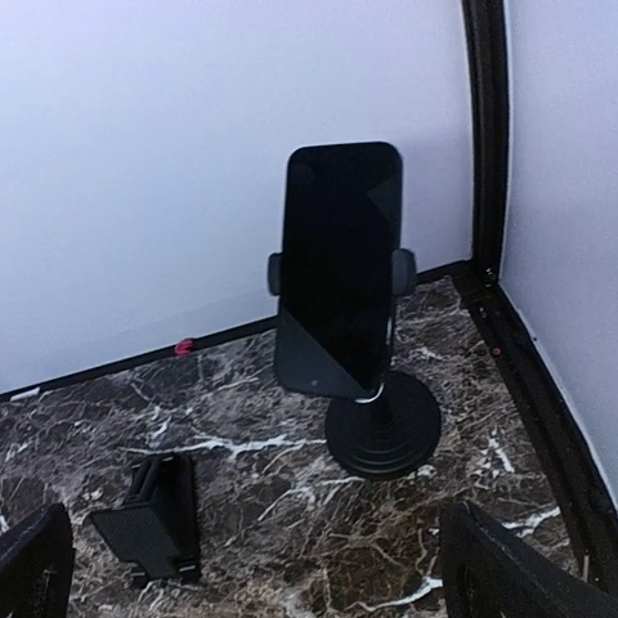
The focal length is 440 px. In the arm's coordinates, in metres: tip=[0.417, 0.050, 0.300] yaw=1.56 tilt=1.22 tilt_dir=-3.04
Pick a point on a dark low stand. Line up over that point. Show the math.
Dark low stand: at (383, 438)
Where the gripper would land: (361, 610)
Error right in the image ≈ 0.035 m
Error up in the image ≈ 0.148 m
Image right, in the arm's axes = (cos(yaw), sin(yaw)) = (cos(1.56), sin(1.56)) = (0.011, 1.000)
Image up, in the arm's axes = (-sin(yaw), cos(yaw)) = (-1.000, 0.011)
Move = error right × image right + error up × image up = 0.035 × (0.011, 1.000) + 0.148 × (-1.000, 0.011) = (-0.148, 0.037) m
Goal = tip + move = (0.417, 0.050) + (-0.148, 0.037) = (0.269, 0.087) m
Length of the move = √((-0.148)² + 0.037²) = 0.153 m
Lined up to begin with (within 0.02 m)? 0.153 ≥ 0.02, so no
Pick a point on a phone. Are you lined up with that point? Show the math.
Phone: at (341, 206)
Where the gripper would land: (361, 610)
Error right in the image ≈ 0.036 m, after correcting for the viewing angle (in raw pixels, the point is left of the landing spot)
Error up in the image ≈ 0.179 m
Image right, in the arm's axes = (cos(yaw), sin(yaw)) = (cos(1.56), sin(1.56)) = (0.011, 1.000)
Image up, in the arm's axes = (-sin(yaw), cos(yaw)) = (-1.000, 0.011)
Move = error right × image right + error up × image up = 0.036 × (0.011, 1.000) + 0.179 × (-1.000, 0.011) = (-0.179, 0.038) m
Goal = tip + move = (0.417, 0.050) + (-0.179, 0.038) = (0.238, 0.088) m
Length of the move = √((-0.179)² + 0.038²) = 0.183 m
Lined up (within 0.02 m)? 0.183 ≥ 0.02, so no
